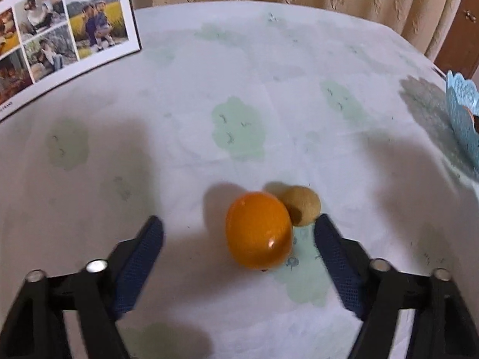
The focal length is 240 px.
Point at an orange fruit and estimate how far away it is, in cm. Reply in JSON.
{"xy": [259, 226], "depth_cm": 11.2}
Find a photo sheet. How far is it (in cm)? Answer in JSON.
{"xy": [68, 23], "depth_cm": 19.2}
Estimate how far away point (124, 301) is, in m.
0.06
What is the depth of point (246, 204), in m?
0.12
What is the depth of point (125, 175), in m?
0.16
